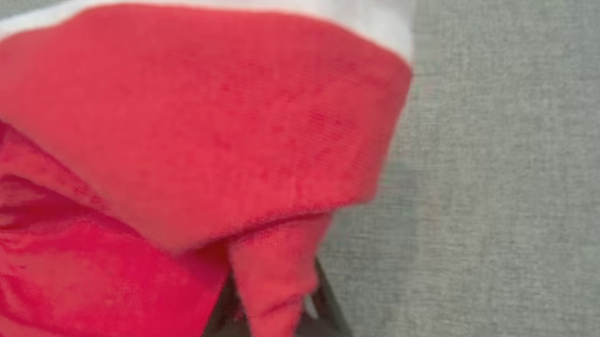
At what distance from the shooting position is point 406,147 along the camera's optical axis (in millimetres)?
167

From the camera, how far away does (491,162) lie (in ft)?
0.53

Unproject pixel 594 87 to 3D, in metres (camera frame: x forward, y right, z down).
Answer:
(0.170, 0.099, -0.027)

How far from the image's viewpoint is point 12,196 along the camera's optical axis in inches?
4.12

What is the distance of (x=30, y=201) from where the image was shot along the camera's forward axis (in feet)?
0.35

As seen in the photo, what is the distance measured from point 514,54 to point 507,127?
32mm

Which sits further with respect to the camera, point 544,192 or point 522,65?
point 522,65

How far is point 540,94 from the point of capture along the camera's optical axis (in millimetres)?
171

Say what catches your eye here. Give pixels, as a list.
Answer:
- red cloth [142, 167]

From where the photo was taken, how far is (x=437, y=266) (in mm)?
146

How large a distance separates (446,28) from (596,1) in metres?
0.05

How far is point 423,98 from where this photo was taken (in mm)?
176

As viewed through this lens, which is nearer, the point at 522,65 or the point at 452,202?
the point at 452,202

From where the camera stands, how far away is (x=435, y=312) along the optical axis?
0.14 m

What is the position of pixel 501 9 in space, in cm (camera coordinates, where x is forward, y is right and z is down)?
(19.2, 7.6, -6.0)

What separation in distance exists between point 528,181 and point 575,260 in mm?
28
